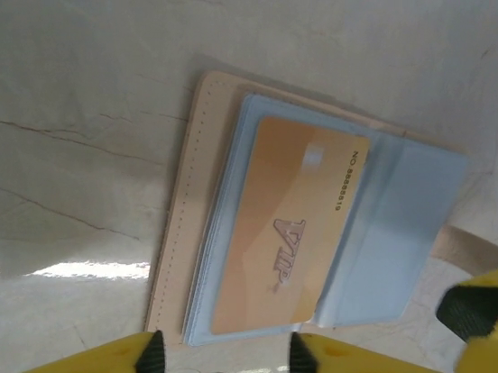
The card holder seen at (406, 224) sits 17.5 centimeters from the camera.
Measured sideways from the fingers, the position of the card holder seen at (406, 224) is 9.0 centimeters to the right.
